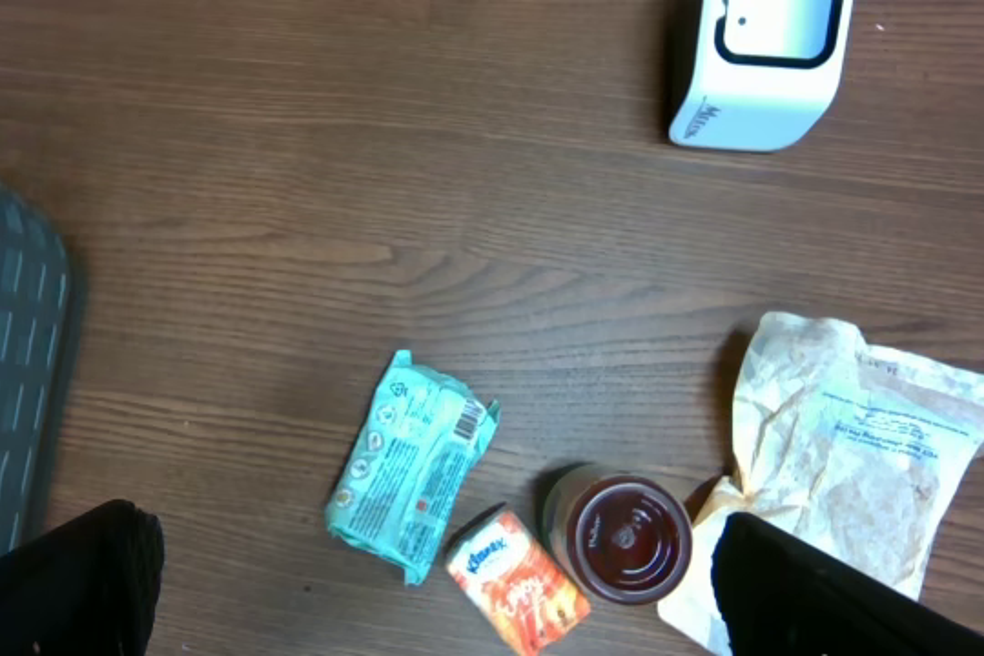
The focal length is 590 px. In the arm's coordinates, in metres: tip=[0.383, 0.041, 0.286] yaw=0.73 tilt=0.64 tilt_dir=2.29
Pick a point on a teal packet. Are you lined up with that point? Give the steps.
Teal packet: pixel (427, 430)
Where the gripper would land if it went straight down: (425, 466)
Offset right in the picture ~ 0.002 m
Offset up in the picture ~ 0.021 m
Picture right, in the arm's axes = (cos(yaw), sin(yaw)) = (cos(0.73), sin(0.73)) = (0.745, 0.667)
Picture up, in the arm's axes = (-sin(yaw), cos(yaw)) = (-0.667, 0.745)
Move = offset right * picture right + offset up * picture up = 0.002 * (0.745, 0.667) + 0.021 * (-0.667, 0.745) = (-0.013, 0.017) m
Target = tip + move = (0.383, 0.041) + (-0.013, 0.017) = (0.370, 0.058) m
Length of the move = sqrt((-0.013)**2 + 0.017**2) = 0.021 m
Lined up (within 0.02 m)? 0.021 >= 0.02, so no
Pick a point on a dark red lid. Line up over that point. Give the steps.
Dark red lid: pixel (631, 534)
Where the gripper would land if it went straight down: (425, 466)
Offset right in the picture ~ 0.104 m
Offset up in the picture ~ -0.030 m
Picture right, in the arm's axes = (cos(yaw), sin(yaw)) = (cos(0.73), sin(0.73)) = (0.745, 0.667)
Picture up, in the arm's axes = (-sin(yaw), cos(yaw)) = (-0.667, 0.745)
Move = offset right * picture right + offset up * picture up = 0.104 * (0.745, 0.667) + (-0.030) * (-0.667, 0.745) = (0.097, 0.047) m
Target = tip + move = (0.383, 0.041) + (0.097, 0.047) = (0.480, 0.088) m
Length of the move = sqrt(0.097**2 + 0.047**2) = 0.108 m
Lined up before moving (within 0.02 m)? 0.108 >= 0.02, so no
